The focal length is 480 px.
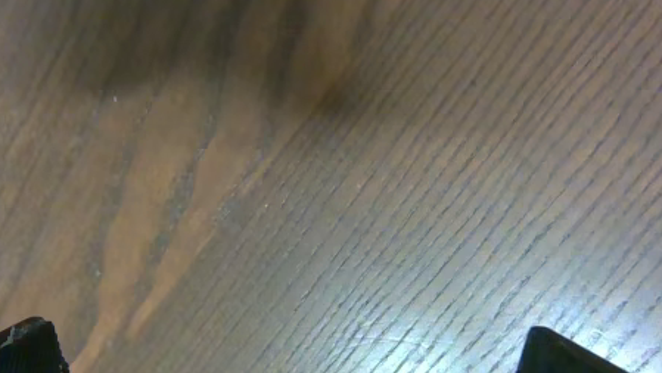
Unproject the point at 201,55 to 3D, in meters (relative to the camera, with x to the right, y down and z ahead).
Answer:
(-0.047, -0.047, 0.168)

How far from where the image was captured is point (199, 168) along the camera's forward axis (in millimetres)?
174

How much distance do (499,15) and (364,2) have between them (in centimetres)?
4.3

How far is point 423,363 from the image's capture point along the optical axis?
179 millimetres

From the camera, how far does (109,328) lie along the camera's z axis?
0.187 m

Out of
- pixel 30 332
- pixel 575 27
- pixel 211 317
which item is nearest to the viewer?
pixel 30 332

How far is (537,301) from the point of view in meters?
0.173

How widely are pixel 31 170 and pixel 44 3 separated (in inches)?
2.53

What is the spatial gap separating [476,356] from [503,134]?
79 millimetres

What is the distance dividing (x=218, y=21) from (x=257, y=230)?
7.6cm

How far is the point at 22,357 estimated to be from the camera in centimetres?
7.7

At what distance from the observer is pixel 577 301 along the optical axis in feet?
0.565

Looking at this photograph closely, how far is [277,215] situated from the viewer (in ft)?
0.574

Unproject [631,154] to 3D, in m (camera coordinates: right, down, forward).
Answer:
(0.096, -0.010, 0.163)

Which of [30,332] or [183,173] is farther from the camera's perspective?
[183,173]

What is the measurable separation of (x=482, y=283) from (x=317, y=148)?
7.5 centimetres

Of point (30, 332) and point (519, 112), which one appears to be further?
point (519, 112)

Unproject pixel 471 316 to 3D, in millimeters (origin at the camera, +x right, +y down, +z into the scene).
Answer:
(49, 46, 176)

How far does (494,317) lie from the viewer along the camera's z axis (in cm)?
17.5

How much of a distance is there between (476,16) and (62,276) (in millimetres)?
183

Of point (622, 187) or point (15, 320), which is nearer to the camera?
point (622, 187)

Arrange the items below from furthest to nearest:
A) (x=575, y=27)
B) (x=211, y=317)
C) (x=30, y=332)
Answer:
(x=211, y=317)
(x=575, y=27)
(x=30, y=332)

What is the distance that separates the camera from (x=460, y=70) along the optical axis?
16.3 centimetres
